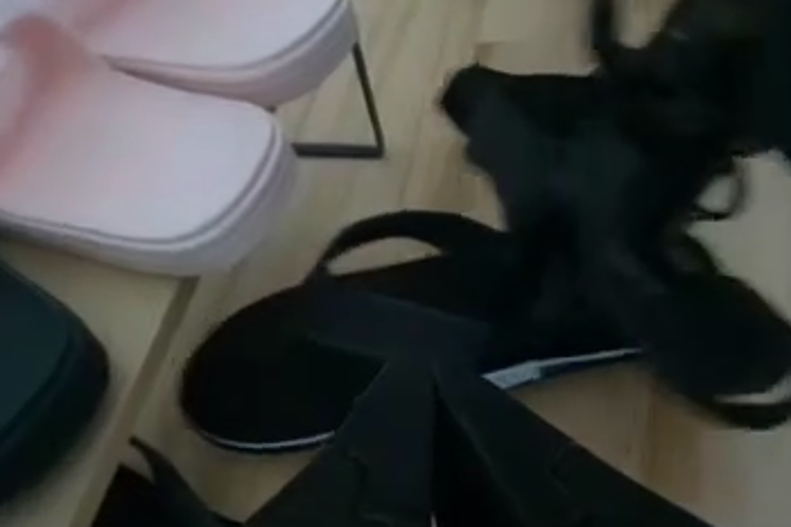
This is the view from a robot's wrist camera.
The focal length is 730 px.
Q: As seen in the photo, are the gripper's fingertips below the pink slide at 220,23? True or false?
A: true
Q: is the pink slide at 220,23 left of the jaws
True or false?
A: true
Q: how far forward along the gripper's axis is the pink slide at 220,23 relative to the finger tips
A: 28.3 cm
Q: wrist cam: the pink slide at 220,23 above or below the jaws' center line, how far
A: up: 4.5 cm
